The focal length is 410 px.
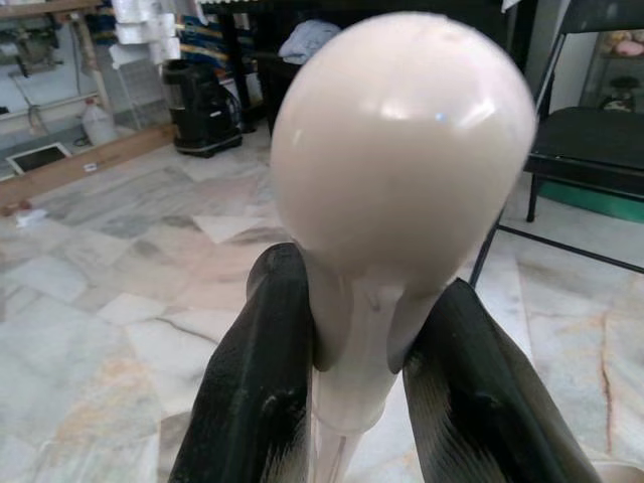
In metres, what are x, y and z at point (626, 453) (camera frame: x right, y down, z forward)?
(0.541, 0.384, 0.735)

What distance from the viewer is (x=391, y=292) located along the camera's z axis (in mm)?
62

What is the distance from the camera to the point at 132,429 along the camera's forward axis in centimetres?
85.0

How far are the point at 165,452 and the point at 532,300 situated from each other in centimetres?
91.2

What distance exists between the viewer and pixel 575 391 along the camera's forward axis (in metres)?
0.83

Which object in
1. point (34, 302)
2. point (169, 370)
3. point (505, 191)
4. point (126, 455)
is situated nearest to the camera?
point (505, 191)

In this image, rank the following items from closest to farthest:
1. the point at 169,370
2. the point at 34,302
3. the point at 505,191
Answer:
the point at 505,191, the point at 169,370, the point at 34,302

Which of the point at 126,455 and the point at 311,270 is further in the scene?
the point at 126,455

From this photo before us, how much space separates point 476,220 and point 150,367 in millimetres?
1052

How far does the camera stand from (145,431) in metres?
0.84

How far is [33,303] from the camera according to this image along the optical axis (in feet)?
3.94

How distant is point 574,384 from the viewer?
0.84 meters

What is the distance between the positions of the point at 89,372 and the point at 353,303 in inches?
43.83

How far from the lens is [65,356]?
102.0 cm

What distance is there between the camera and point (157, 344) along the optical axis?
3.367 feet

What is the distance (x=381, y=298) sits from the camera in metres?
0.06

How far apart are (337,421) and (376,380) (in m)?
0.03

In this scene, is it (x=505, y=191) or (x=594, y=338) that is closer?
(x=505, y=191)

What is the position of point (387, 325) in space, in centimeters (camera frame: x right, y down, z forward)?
(1.0, 1.4, 6.7)

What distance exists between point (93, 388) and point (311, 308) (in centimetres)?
106.5

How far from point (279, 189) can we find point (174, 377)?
0.99m

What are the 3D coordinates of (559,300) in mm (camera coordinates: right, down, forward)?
(593, 154, 1028)

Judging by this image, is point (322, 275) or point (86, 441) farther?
point (86, 441)
